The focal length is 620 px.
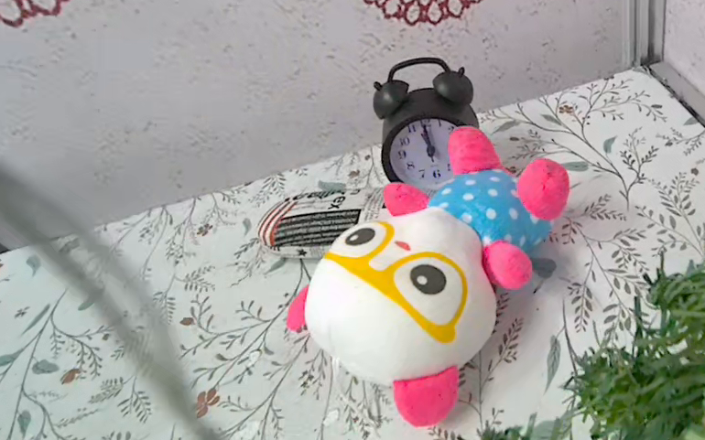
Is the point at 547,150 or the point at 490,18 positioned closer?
the point at 547,150

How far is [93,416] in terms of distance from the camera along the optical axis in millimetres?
504

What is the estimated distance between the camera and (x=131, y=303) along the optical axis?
561 millimetres

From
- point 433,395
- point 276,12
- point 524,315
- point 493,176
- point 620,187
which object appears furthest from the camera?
point 276,12

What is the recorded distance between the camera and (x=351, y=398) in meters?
0.442

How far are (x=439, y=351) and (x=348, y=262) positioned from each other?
8.0cm

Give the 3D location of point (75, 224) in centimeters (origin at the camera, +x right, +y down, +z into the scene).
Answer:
(-27.4, -0.3, 76.0)

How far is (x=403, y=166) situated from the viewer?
549mm

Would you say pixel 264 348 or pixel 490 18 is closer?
pixel 264 348

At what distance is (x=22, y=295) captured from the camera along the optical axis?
627mm

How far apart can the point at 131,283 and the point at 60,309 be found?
62mm

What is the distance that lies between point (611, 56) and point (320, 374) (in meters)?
0.483

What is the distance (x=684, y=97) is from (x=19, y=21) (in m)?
0.634

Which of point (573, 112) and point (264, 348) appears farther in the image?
point (573, 112)

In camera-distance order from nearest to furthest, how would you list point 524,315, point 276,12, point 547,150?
1. point 524,315
2. point 547,150
3. point 276,12

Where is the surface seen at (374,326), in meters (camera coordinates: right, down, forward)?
(0.018, 0.058, 0.389)

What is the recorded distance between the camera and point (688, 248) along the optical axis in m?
0.434

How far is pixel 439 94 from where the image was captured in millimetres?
527

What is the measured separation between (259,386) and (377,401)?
3.51 inches

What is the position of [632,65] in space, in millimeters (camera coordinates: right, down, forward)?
(339, -175, 680)

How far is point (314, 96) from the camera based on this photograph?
68.9 centimetres

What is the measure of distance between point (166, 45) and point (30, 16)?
4.11 inches

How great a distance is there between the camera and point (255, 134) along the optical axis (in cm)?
71.0
